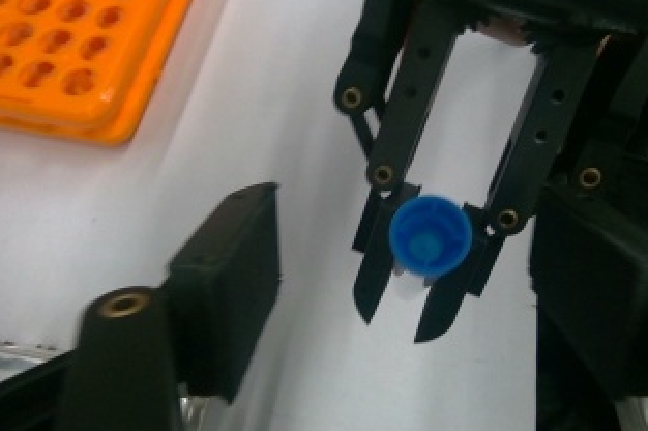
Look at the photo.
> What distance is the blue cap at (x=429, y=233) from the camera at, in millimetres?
97 mm
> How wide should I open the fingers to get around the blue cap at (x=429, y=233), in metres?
0.017 m
